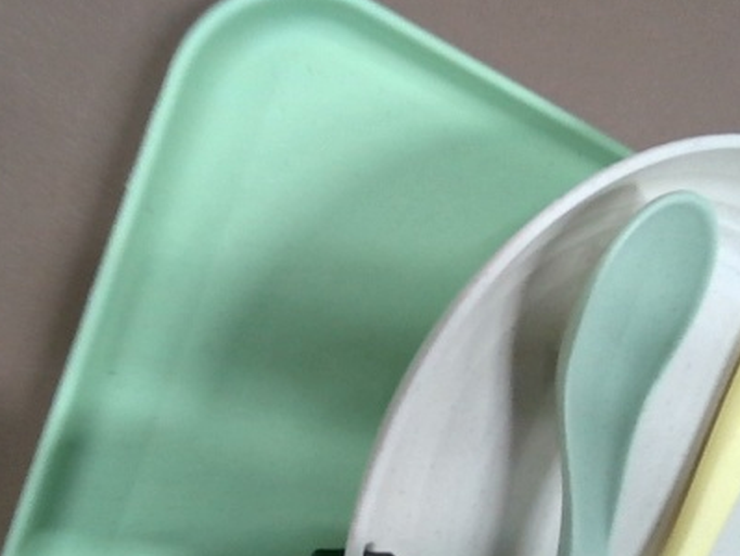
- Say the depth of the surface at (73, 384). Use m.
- 0.162 meters
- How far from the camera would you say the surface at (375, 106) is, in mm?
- 185 millimeters
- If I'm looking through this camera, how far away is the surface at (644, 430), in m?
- 0.187 meters
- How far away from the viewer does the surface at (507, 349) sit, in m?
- 0.166 meters
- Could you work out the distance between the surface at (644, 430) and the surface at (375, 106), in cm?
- 11.1 centimeters
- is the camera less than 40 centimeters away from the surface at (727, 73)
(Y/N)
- Y
